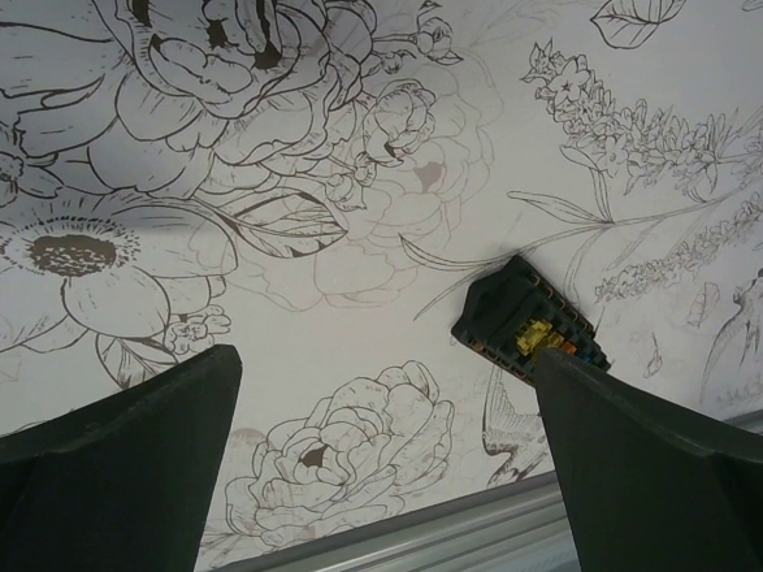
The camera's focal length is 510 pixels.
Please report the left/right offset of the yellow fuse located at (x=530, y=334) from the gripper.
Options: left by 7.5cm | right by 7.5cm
right by 7.5cm
